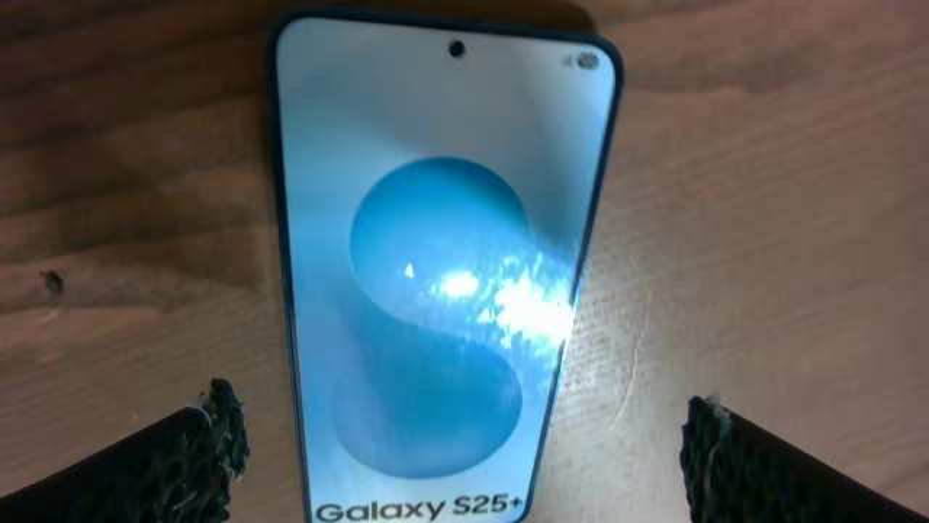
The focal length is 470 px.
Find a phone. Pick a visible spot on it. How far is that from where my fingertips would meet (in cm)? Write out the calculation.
Where the fingertips would meet: at (463, 428), depth ≈ 9.5 cm
Phone: at (443, 118), depth ≈ 10.2 cm
Forward = object depth - fingertip depth = 10.2 - 9.5 = 0.7 cm
Right of the fingertips ≈ -0.4 cm
Down from the fingertips ≈ -6.5 cm
Straight-line distance = √(forward² + right² + down²) = √(0.7² + (-0.4)² + (-6.5)²) = 6.5 cm
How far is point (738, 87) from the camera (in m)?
0.119
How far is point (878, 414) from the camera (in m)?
0.184
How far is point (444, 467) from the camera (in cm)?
14.7
